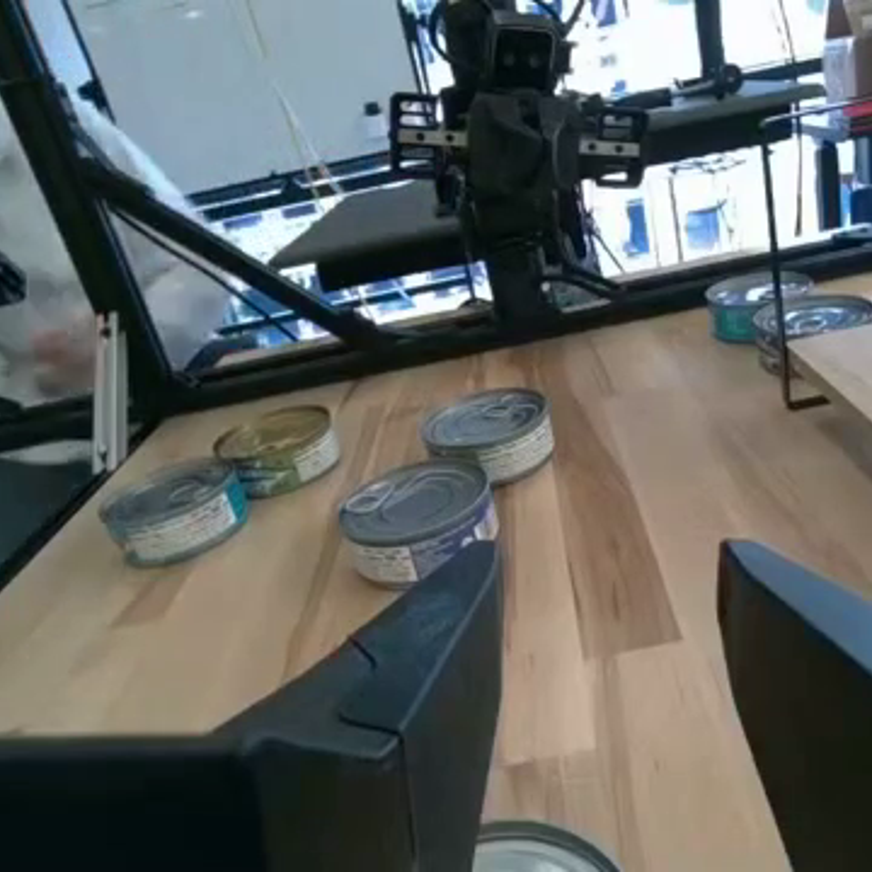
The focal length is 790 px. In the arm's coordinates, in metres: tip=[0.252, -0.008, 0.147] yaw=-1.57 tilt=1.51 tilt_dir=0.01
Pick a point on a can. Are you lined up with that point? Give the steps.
Can: pixel (417, 517)
Going straight down, the gripper lands: below the image
Error right in the image ≈ -0.104 m
Error up in the image ≈ 0.271 m
Image right, in the arm's axes = (cos(yaw), sin(yaw)) = (cos(-1.57), sin(-1.57)) = (0.001, -1.000)
Image up, in the arm's axes = (-sin(yaw), cos(yaw)) = (1.000, 0.001)
Move = error right · image right + error up · image up = -0.104 · (0.001, -1.000) + 0.271 · (1.000, 0.001) = (0.271, 0.104) m
New position = tip + move = (0.252, -0.008) + (0.271, 0.104) = (0.523, 0.096) m
Length of the move = √(0.271² + 0.104²) = 0.290 m
Lined up (within 0.02 m)? 0.290 ≥ 0.02, so no
